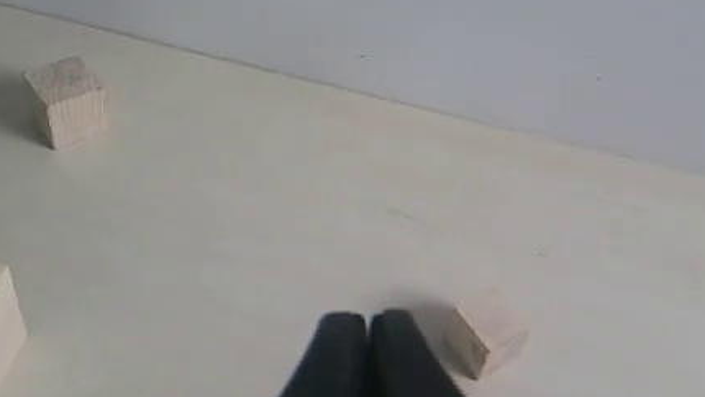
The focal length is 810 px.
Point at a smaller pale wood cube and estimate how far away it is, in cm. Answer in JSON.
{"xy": [68, 89], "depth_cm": 66.9}
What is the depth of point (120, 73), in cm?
76.7
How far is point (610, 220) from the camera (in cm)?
69.8
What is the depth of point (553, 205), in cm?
70.4
